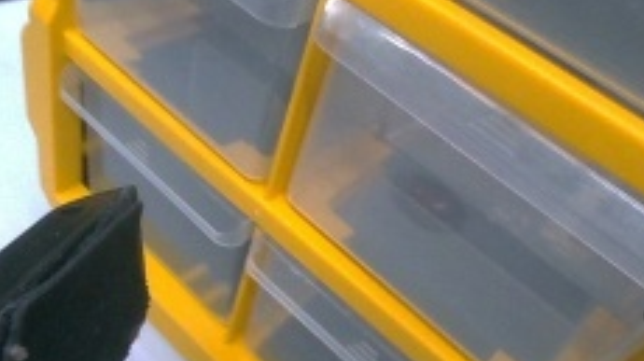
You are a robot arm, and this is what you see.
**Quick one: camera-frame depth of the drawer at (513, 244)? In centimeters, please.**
16.3 centimeters.

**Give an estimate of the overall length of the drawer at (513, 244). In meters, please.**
0.110 meters.

